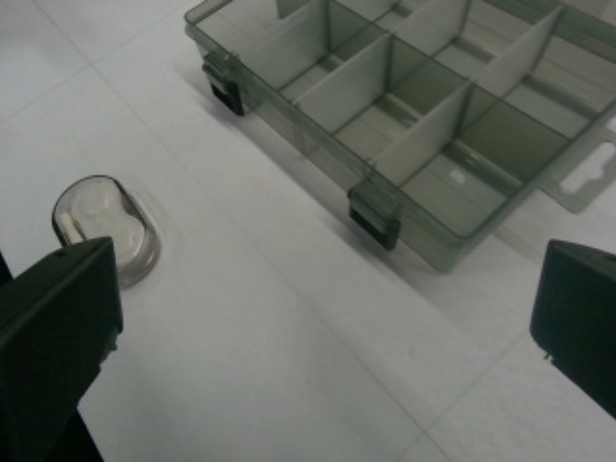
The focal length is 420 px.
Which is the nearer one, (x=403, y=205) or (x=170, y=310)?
(x=403, y=205)

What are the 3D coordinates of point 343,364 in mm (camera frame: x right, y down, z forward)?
(15, 57, 179)

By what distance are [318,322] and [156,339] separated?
76mm

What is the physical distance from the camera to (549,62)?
23.6 cm

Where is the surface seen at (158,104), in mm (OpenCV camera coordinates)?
(-95, -80, 260)

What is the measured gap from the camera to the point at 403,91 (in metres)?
0.228

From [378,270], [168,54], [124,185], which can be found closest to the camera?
[378,270]

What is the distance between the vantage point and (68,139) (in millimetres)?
255

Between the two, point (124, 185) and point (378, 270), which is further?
point (124, 185)

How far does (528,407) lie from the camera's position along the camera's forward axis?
0.166 meters

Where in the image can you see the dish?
[108,230]

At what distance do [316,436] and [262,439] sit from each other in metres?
0.022

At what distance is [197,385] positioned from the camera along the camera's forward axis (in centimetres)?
18.1

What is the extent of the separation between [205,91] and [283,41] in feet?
0.212

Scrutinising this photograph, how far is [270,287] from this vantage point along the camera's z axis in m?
0.198

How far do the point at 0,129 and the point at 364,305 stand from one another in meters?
0.261

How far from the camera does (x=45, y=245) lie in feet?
0.726

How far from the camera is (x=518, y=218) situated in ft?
0.658
